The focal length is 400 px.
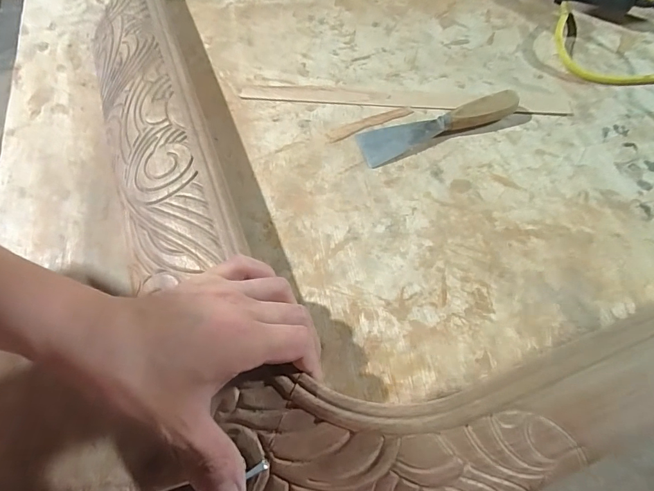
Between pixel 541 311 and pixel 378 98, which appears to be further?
pixel 378 98

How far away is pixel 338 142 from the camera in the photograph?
0.406m

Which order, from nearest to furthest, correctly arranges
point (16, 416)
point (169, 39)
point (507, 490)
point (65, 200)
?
point (507, 490), point (16, 416), point (65, 200), point (169, 39)

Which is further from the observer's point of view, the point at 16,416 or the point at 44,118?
the point at 44,118

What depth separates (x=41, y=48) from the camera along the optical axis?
0.509 meters

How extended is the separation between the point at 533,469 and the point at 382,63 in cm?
42.2

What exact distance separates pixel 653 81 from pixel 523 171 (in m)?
0.212

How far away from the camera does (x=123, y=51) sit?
43.9 cm

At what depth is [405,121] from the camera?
416mm

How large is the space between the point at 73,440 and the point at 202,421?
132mm

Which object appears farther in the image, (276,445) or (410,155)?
(410,155)

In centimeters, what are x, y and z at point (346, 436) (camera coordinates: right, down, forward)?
(1.2, 11.4, 23.6)

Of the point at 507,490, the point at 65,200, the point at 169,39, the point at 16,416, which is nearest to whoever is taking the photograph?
the point at 507,490

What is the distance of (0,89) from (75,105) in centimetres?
175.7

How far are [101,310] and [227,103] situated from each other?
307 millimetres

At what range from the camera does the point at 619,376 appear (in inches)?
9.84

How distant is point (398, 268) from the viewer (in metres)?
0.333

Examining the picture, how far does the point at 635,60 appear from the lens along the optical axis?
46.4 centimetres

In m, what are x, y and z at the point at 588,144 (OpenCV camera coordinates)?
(0.263, -0.101, 0.398)

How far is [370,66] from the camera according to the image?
46.5 centimetres

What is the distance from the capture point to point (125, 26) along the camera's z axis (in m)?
0.460

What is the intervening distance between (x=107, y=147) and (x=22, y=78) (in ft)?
0.628

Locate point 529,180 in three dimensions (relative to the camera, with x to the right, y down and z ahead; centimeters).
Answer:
(19.2, -6.1, 37.4)
